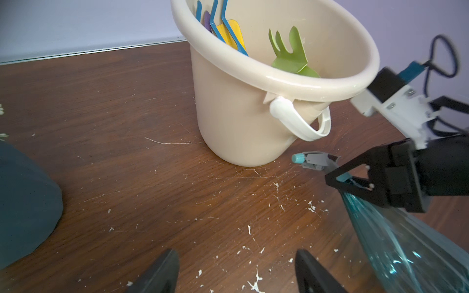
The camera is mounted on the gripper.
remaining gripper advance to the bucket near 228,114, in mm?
116 millimeters
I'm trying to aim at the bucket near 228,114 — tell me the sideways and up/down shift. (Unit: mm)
left 7 millimeters, then up 46 millimeters
